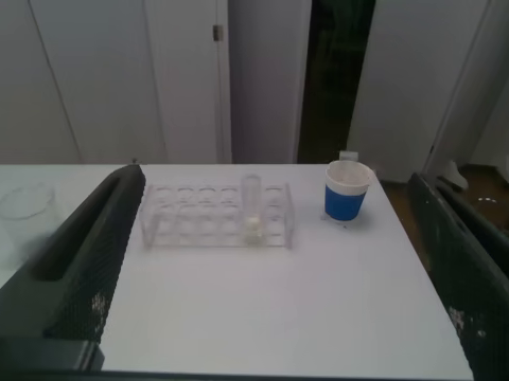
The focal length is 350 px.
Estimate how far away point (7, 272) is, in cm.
52.1
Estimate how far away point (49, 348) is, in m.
0.06
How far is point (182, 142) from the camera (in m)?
1.41
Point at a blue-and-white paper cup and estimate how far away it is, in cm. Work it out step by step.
Pixel: (349, 180)
Edges: (346, 220), (348, 161)
Size in pixels = sqrt((348 - 346)^2 + (220 - 161)^2) = 59 px
True size ≈ 10.1 cm
Distance from the camera = focal length * true size / size in pixels = 350 * 10.1 / 59 = 59.9 cm
